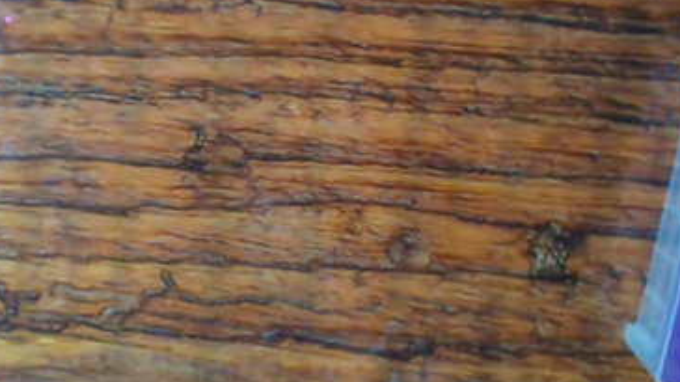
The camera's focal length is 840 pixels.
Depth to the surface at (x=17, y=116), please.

Around 0.353 m.

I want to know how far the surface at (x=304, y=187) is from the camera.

Around 0.354 m.

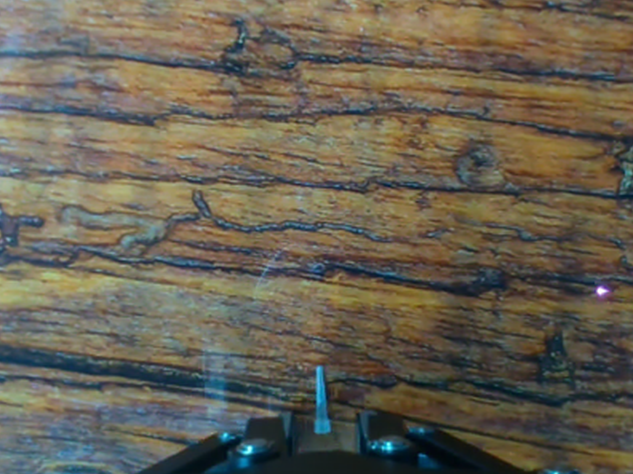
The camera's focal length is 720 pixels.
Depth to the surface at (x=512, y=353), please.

Around 0.268 m.

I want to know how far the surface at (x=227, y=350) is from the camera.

Around 0.268 m.

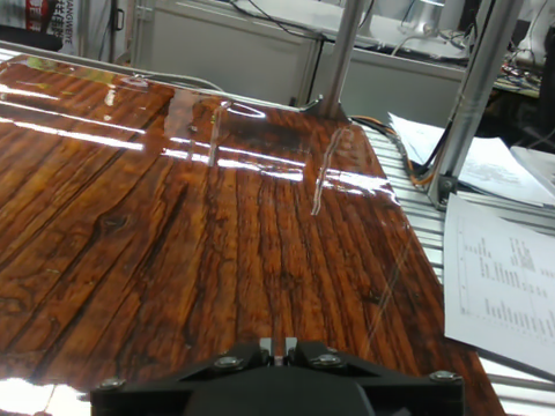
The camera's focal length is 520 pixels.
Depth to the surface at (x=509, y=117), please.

Around 2.782 m.

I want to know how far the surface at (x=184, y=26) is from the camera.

Around 2.327 m.

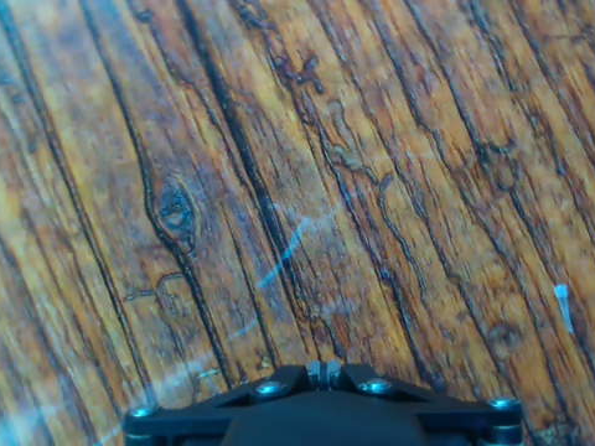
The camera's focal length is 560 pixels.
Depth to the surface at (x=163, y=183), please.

Around 0.307 m.

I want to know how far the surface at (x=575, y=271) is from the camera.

Around 0.282 m.

